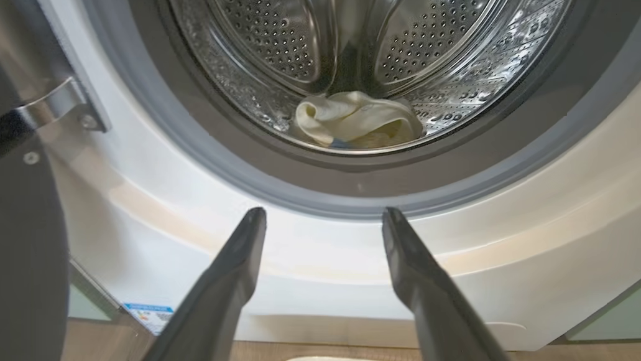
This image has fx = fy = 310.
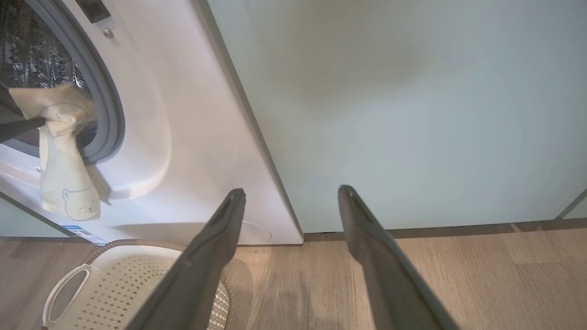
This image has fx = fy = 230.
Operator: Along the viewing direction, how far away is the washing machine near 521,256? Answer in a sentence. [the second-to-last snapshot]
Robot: The depth of the washing machine near 521,256 is 270mm.
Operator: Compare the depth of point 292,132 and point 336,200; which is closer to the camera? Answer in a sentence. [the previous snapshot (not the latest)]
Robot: Between point 292,132 and point 336,200, the one closer to the camera is point 336,200.
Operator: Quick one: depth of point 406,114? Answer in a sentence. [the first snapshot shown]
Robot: Point 406,114 sits 370mm from the camera.
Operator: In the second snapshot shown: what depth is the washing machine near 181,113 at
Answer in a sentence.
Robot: The washing machine near 181,113 lies at roughly 246mm from the camera.
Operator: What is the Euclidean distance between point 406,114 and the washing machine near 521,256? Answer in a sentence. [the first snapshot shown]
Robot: The segment joining point 406,114 and the washing machine near 521,256 has a length of 195mm.
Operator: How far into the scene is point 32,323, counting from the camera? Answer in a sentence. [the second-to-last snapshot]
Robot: From the lens, point 32,323 is about 188mm away.
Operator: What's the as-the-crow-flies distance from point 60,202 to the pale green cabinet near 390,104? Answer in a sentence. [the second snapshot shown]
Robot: From point 60,202 to the pale green cabinet near 390,104 it is 526mm.
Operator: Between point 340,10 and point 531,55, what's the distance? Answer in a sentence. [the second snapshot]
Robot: Measured in 3D, the distance from point 340,10 to point 531,55 is 165mm.
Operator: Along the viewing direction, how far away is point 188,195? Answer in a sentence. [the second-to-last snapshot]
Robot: The camera sees point 188,195 at a depth of 259mm.
